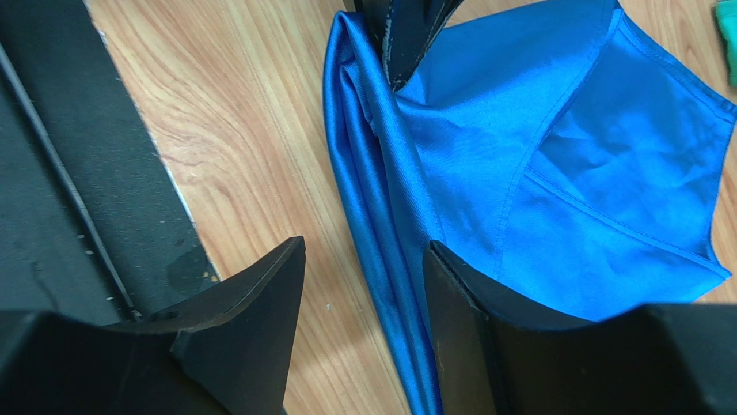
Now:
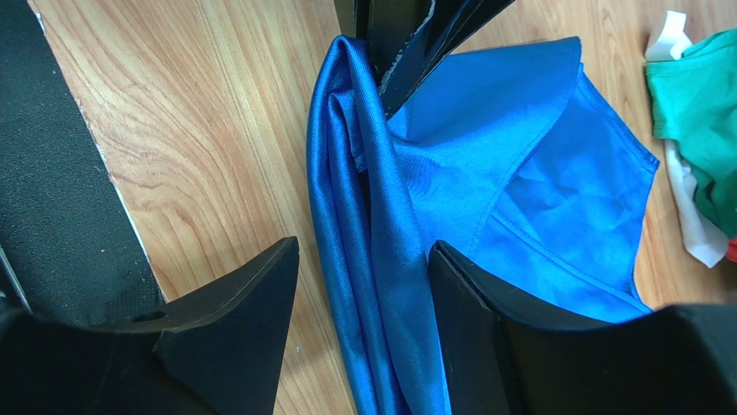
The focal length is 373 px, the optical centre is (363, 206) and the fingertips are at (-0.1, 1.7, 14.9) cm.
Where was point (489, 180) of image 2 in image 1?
[518, 139]
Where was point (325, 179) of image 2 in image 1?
[343, 145]
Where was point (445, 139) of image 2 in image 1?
[461, 99]
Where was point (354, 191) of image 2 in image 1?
[371, 153]
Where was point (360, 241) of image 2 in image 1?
[380, 197]
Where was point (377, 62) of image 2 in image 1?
[375, 31]
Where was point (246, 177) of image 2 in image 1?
[273, 153]
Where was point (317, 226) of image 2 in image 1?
[341, 188]
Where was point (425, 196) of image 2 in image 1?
[450, 158]
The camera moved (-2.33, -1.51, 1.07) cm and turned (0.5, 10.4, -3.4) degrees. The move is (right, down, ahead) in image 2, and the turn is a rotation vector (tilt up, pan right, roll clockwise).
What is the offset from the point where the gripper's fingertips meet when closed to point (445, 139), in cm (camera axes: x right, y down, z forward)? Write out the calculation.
Same point in image 1: (461, 99)
Lens distortion: small
Without the rotation = (461, 99) rotated by (-0.5, -10.4, 3.4) degrees = (397, 110)
Shift in x = 397 − 445 = -48 px
Pixels from centre = 397 − 363 = 34 px
Depth = (focal length × move right − pixels from centre × move ahead) / shift = (373 × (-2.33) − 34 × 1.07) / (-48) = (-869.09 − 36.38) / (-48) = -905.47 / (-48) = 18.9 cm
Right of the camera = (x − centre x) × depth / focal length = (445 − 363) × 18.9 / 373 = 4.2 cm
Down from the camera = (y − centre y) × depth / focal length = (139 − 206) × 18.9 / 373 = -3.4 cm
Offset = (right, down, depth) − fingertips = (4.2, -3.4, 18.9) − (-0.1, 1.7, 14.9) = (4.3, -5.1, 4.0) cm
Is that point where the fingertips would close? no
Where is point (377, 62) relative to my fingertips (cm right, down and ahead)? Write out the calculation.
Same point in image 1: (375, 31)
Lens distortion: small
Without the rotation = (375, 31) rotated by (-0.5, -10.4, 3.4) degrees = (317, 33)
Shift in x = 317 − 377 = -60 px
Pixels from centre = 317 − 363 = -46 px
Depth = (focal length × move right − pixels from centre × move ahead) / shift = (373 × (-2.33) − (-46) × 1.07) / (-60) = (-869.09 − (-49.22)) / (-60) = -819.87 / (-60) = 13.7 cm
Right of the camera = (x − centre x) × depth / focal length = (377 − 363) × 13.7 / 373 = 0.5 cm
Down from the camera = (y − centre y) × depth / focal length = (62 − 206) × 13.7 / 373 = -5.3 cm
Offset = (right, down, depth) − fingertips = (0.5, -5.3, 13.7) − (-0.1, 1.7, 14.9) = (0.6, -7.0, -1.2) cm
Is that point where the fingertips would close? no
